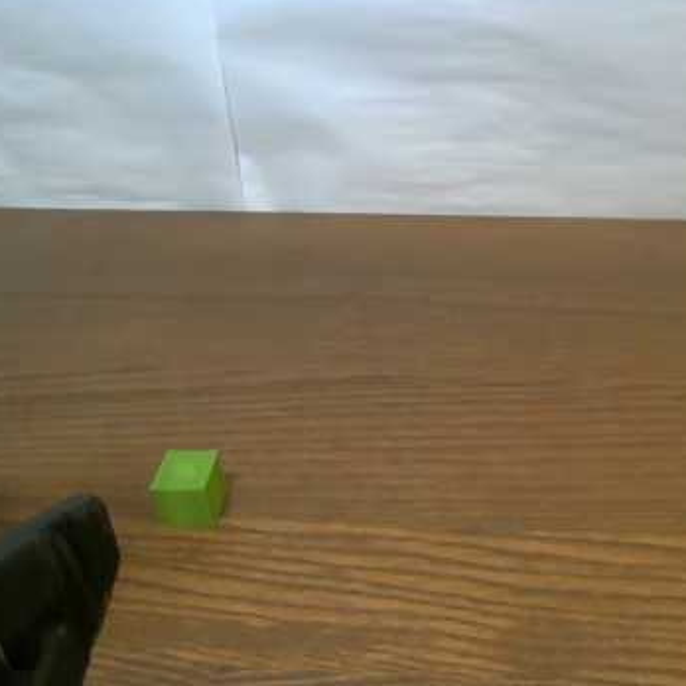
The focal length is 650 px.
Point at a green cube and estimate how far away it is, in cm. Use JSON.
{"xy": [190, 485], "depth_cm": 30.7}
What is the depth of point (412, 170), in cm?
61.6
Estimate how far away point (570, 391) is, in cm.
40.5
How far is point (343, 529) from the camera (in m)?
0.31
